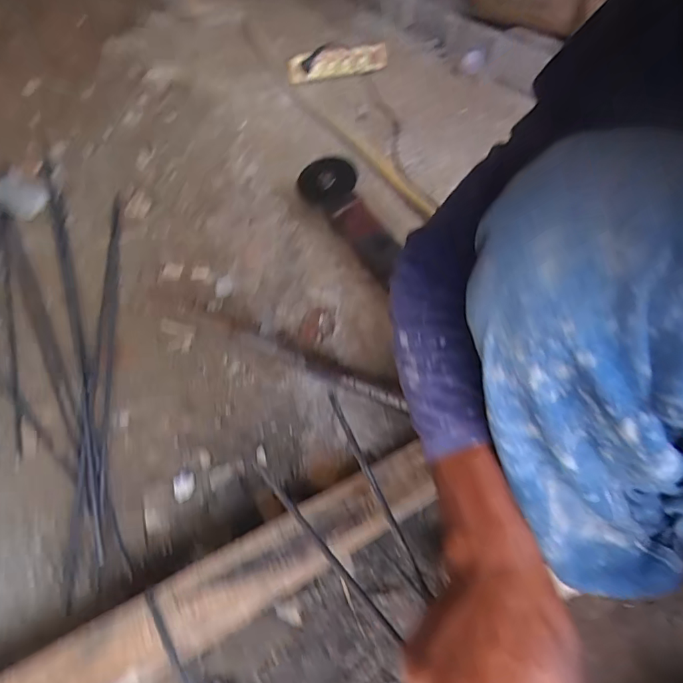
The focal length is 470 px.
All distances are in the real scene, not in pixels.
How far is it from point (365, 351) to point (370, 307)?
2.74 inches

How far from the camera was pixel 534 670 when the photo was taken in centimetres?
24.4

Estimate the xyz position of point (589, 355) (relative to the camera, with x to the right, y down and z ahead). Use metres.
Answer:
(0.107, 0.006, 0.202)

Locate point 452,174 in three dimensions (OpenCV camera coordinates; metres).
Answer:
(0.229, -0.345, 0.969)

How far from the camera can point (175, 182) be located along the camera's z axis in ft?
3.325

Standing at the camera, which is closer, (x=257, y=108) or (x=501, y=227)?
(x=501, y=227)

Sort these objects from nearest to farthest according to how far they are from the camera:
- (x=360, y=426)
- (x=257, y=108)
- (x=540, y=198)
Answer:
(x=540, y=198) → (x=360, y=426) → (x=257, y=108)

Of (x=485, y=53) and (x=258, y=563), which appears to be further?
(x=485, y=53)

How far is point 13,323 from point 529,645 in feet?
2.720

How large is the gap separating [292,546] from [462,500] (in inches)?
8.90

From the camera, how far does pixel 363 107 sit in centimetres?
115.0

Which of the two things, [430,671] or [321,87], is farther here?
[321,87]

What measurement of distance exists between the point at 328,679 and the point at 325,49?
1.289 metres

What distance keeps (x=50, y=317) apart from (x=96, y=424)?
0.235m

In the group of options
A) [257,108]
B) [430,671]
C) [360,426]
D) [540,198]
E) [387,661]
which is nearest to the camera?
[540,198]

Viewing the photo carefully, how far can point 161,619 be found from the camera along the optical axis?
16.56 inches

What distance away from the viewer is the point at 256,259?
0.800m

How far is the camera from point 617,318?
0.622 feet

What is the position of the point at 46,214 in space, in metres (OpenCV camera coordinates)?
(-0.602, -0.258, 0.955)

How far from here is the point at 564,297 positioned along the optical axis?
19.6cm

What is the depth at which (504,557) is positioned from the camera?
28.2 cm

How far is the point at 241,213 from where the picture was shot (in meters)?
0.867

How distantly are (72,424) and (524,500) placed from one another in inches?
23.40
